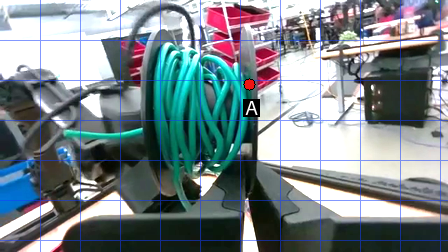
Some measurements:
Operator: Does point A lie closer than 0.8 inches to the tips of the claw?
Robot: Nope
